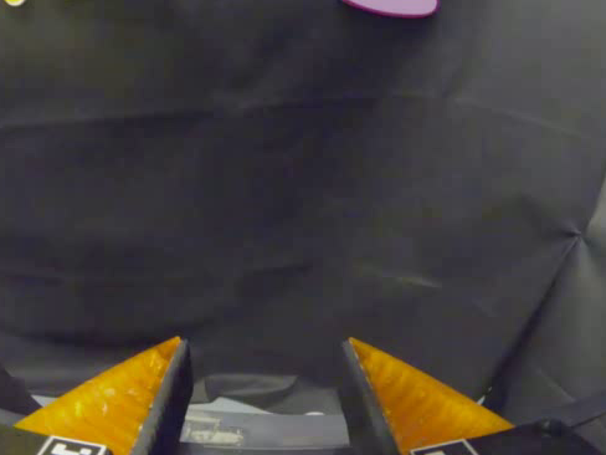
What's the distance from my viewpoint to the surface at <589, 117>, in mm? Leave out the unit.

426

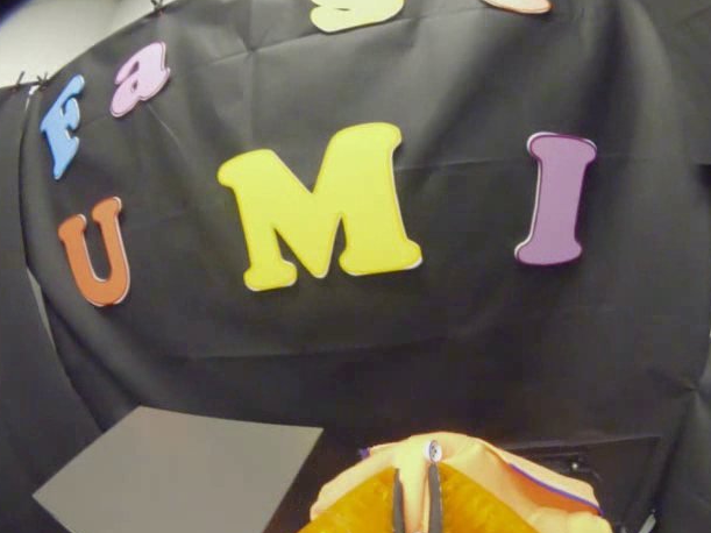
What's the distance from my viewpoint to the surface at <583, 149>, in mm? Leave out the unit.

546

